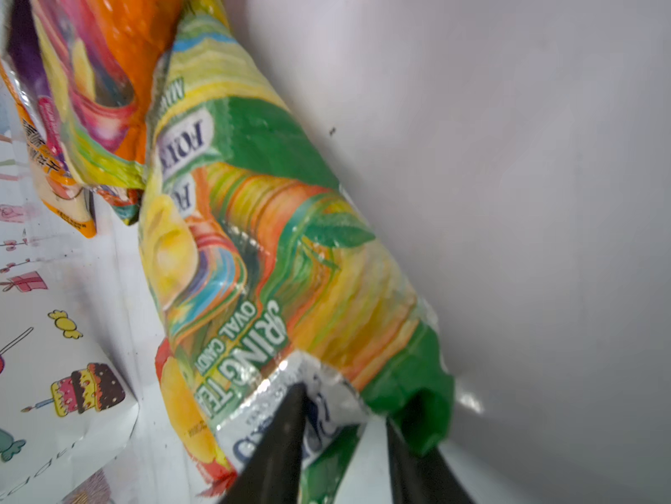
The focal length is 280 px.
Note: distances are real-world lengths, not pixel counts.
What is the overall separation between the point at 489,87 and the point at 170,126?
89 millimetres

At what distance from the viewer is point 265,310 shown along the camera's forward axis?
76 mm

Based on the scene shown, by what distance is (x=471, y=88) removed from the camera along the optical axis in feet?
0.20

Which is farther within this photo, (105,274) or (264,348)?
(105,274)

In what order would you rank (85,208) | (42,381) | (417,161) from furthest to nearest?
(42,381) → (85,208) → (417,161)

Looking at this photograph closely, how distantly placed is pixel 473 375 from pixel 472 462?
0.03 meters

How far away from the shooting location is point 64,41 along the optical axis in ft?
0.31

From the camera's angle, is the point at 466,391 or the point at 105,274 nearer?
the point at 466,391

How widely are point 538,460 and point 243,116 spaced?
0.380ft

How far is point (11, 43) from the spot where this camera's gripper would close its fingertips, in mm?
221

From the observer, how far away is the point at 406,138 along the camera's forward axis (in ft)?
0.24

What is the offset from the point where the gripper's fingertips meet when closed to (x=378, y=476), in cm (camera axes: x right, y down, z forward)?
(1.5, 3.4, 1.4)

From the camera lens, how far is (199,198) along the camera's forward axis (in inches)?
3.23

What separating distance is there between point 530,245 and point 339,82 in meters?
0.07

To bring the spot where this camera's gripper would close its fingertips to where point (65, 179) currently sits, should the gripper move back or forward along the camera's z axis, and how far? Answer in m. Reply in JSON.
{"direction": "forward", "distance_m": 0.144}

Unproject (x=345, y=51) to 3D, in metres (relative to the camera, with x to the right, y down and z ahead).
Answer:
(0.003, -0.054, 0.079)

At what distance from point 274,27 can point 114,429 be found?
0.40 meters

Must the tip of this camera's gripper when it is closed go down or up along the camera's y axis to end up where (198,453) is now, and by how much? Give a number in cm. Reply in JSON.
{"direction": "down", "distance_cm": 6.5}

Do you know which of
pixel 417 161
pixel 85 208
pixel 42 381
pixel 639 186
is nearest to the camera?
pixel 639 186

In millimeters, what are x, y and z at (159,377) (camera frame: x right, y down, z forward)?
(-113, 75, 189)

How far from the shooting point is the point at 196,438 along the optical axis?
0.17 m

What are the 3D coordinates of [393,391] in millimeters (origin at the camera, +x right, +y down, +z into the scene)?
(13, 29, 65)

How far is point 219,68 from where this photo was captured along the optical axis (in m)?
0.08

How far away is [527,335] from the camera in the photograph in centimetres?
6.8

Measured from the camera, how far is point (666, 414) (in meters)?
0.06
